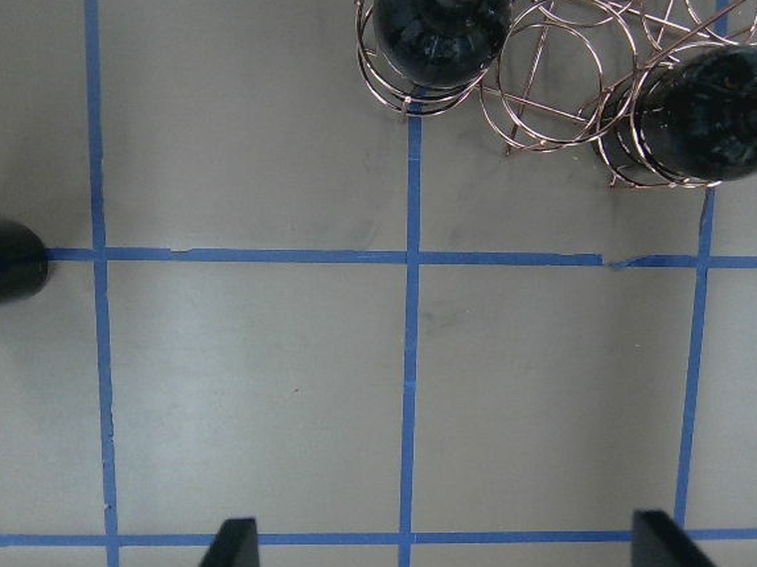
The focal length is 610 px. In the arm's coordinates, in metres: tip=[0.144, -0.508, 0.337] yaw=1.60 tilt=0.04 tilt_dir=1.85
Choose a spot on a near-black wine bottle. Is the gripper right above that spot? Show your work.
Near-black wine bottle: pixel (440, 33)
Going straight down, the gripper lands at: (395, 339)
Gap right in the image ≈ 0.018 m
Gap up in the image ≈ 0.175 m
Image right, in the arm's axes = (cos(yaw), sin(yaw)) = (cos(1.60), sin(1.60)) = (-0.029, 1.000)
Image up, in the arm's axes = (-sin(yaw), cos(yaw)) = (-1.000, -0.029)
Move = gap right · image right + gap up · image up = 0.018 · (-0.029, 1.000) + 0.175 · (-1.000, -0.029) = (-0.176, 0.013) m
Target = tip + move = (0.144, -0.508) + (-0.176, 0.013) = (-0.032, -0.495) m
Length of the move = √((-0.176)² + 0.013²) = 0.176 m
Lined up (within 0.02 m)? 0.176 ≥ 0.02, so no
